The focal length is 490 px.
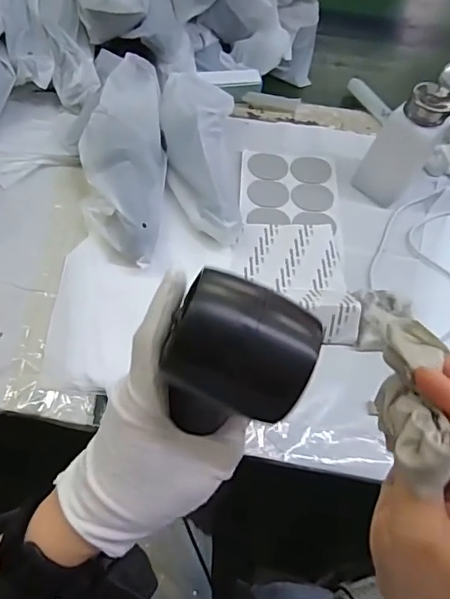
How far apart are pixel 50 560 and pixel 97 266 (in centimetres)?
28.4

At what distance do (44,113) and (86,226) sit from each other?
0.603ft

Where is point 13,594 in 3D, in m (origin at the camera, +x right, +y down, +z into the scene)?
(-0.121, 0.168, 0.275)

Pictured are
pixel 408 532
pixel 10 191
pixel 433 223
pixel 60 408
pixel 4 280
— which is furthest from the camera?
pixel 433 223

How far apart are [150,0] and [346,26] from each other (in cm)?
63.9

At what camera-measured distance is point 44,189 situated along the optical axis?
53.2cm

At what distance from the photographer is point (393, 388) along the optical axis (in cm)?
24.1

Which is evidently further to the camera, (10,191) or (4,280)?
(10,191)

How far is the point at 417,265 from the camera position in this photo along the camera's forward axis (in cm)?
54.8

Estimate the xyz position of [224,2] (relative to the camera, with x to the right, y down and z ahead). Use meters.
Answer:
(-0.002, -0.378, 0.620)

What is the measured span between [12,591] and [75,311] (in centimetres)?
25.1

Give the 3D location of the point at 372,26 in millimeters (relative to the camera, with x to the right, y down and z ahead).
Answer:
(301, -570, 1054)

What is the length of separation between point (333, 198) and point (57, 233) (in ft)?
1.020

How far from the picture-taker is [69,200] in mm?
527

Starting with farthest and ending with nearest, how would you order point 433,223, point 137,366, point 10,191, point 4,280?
point 433,223 > point 10,191 > point 4,280 > point 137,366

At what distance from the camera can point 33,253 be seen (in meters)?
0.494

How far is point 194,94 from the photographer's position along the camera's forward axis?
0.526 m

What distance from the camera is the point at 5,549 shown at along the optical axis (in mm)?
277

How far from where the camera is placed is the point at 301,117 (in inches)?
25.48

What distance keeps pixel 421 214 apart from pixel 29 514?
19.63 inches

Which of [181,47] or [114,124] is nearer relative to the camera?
[114,124]

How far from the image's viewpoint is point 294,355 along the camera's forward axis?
21.9 cm

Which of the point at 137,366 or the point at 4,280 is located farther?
the point at 4,280
